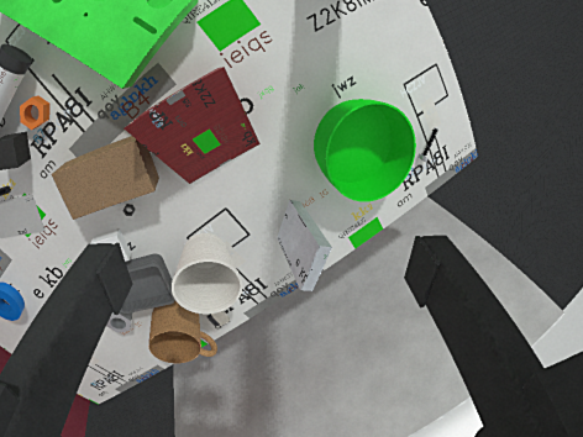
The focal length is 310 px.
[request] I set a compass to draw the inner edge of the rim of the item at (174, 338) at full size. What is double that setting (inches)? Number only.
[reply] 2.9
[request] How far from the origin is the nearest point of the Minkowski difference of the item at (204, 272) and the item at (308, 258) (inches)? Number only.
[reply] 2.3
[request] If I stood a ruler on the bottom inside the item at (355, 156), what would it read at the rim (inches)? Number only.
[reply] 1.9
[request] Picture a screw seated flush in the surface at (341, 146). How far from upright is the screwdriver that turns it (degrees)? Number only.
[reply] 0
